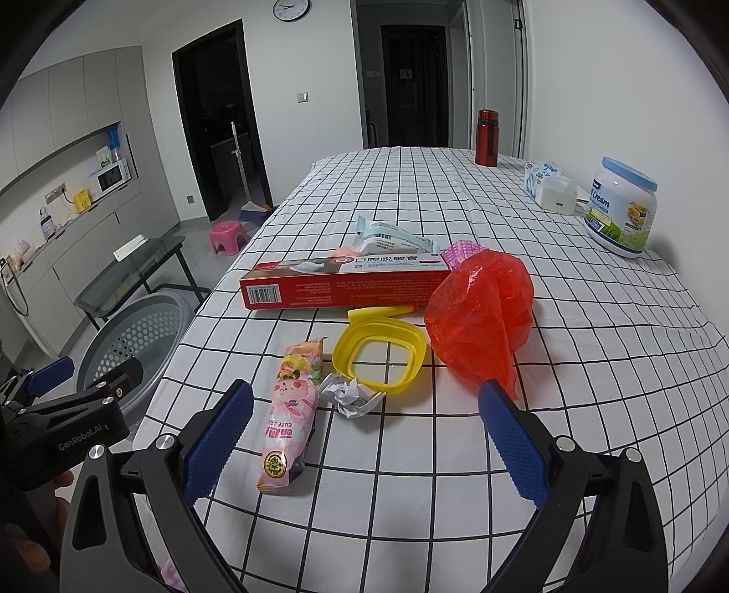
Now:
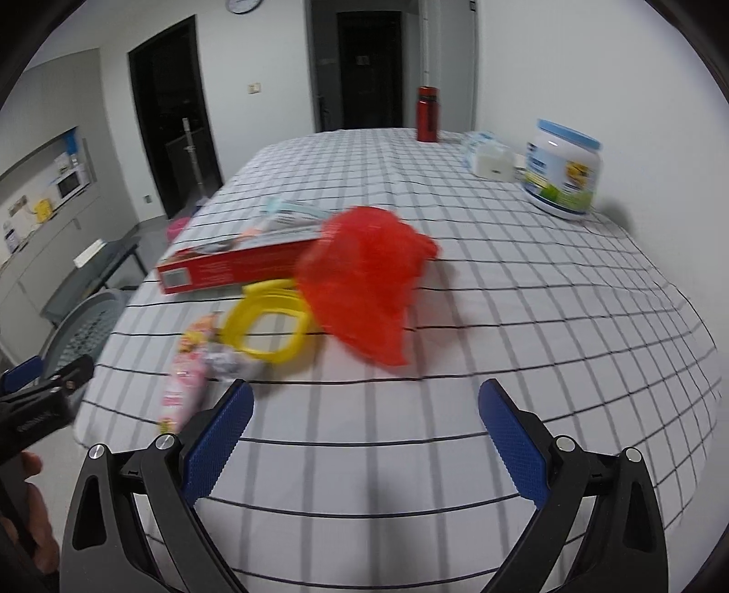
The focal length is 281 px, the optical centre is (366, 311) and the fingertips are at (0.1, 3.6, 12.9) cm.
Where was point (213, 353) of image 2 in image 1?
[334, 384]
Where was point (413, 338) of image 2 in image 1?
[518, 374]
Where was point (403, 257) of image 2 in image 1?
[526, 302]
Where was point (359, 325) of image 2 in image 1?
[486, 364]
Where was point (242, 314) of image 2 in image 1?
[348, 340]
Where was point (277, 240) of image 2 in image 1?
[383, 267]
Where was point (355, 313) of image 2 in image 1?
[485, 352]
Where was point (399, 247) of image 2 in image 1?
[522, 292]
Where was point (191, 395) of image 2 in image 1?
[300, 426]
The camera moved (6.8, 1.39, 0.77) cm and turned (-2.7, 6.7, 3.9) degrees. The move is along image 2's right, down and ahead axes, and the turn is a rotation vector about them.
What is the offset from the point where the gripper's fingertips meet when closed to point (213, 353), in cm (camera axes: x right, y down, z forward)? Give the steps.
Match in image 1: (334, 384)
Lens distortion: too large to triangulate
Depth ≈ 17.9 cm
Right of the camera ≈ -11.0 cm
Down from the camera ≈ 3.0 cm
Offset = (right, down, depth) − fingertips = (-11.0, 3.0, 17.9) − (0.1, 3.6, 12.9) = (-11.1, -0.6, 5.0) cm
Between the fingers? no
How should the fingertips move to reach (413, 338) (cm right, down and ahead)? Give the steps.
Match in image 1: (518, 374)
Lens distortion: too large to triangulate
Depth ≈ 22.1 cm
Right of the camera = (x − centre x) × depth ÷ focal length = (413 − 366) × 22.1 ÷ 281 = 3.7 cm
Down from the camera = (y − centre y) × depth ÷ focal length = (338 − 311) × 22.1 ÷ 281 = 2.1 cm
Offset = (right, down, depth) − fingertips = (3.7, 2.1, 22.1) − (0.1, 3.6, 12.9) = (3.6, -1.5, 9.2) cm
Between the fingers? no
